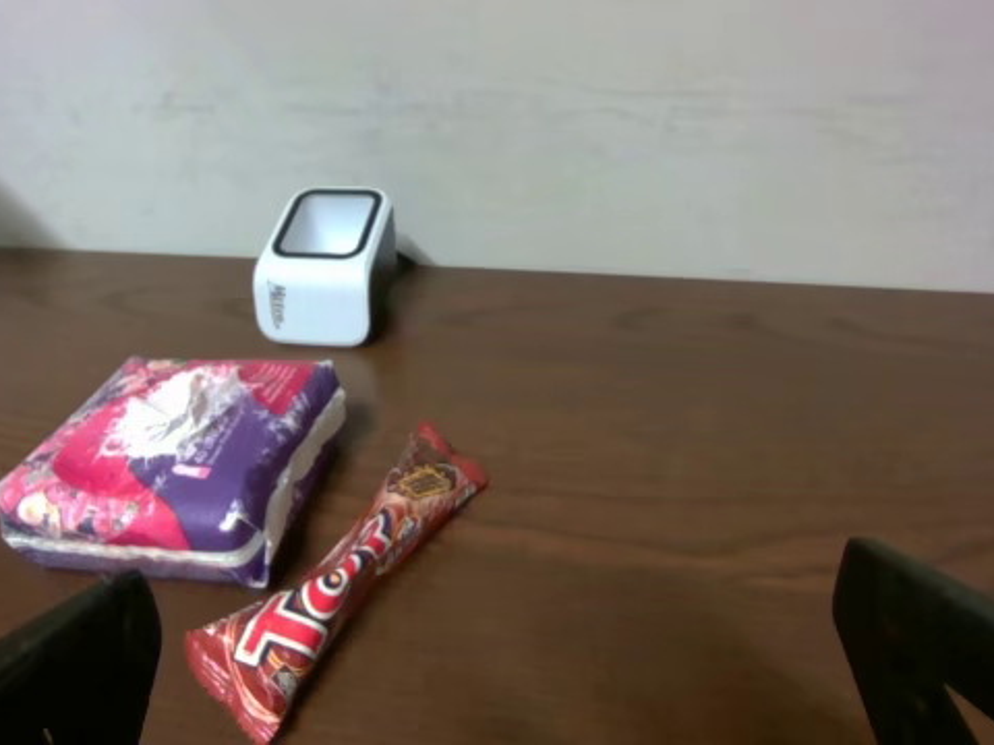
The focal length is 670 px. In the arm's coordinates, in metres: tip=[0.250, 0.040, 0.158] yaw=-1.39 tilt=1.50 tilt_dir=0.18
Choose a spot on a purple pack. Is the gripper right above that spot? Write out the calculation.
Purple pack: pixel (164, 487)
Spot straight below the gripper: below the picture
Offset right in the picture ≈ -0.138 m
Offset up in the picture ≈ 0.159 m
Picture right, in the arm's axes = (cos(yaw), sin(yaw)) = (cos(-1.39), sin(-1.39)) = (0.180, -0.984)
Picture up, in the arm's axes = (-sin(yaw), cos(yaw)) = (0.984, 0.180)
Move = offset right × picture right + offset up × picture up = -0.138 × (0.180, -0.984) + 0.159 × (0.984, 0.180) = (0.132, 0.164) m
Goal = tip + move = (0.250, 0.040) + (0.132, 0.164) = (0.382, 0.204) m
Length of the move = √(0.132² + 0.164²) = 0.211 m
Lined up (within 0.02 m)? 0.211 ≥ 0.02, so no
